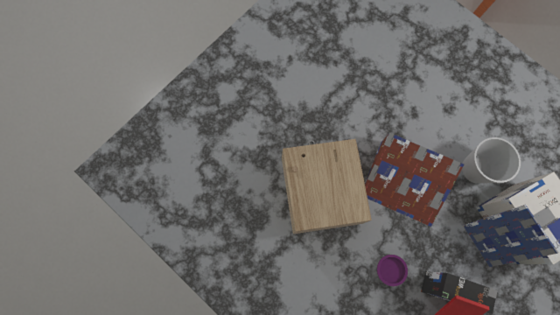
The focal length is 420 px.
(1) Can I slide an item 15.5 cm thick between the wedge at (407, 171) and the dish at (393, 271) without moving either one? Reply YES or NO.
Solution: NO.
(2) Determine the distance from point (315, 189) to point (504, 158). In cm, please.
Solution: 39.2
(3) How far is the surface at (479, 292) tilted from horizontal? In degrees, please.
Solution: 0
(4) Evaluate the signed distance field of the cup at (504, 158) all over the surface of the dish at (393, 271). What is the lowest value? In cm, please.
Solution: 21.9
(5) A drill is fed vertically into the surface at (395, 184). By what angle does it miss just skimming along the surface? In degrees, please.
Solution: 64
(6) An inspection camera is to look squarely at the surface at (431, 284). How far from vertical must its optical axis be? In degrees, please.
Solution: 90
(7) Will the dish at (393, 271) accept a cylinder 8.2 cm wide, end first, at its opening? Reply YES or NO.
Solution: NO.
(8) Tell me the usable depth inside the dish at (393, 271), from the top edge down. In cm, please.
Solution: 1.1
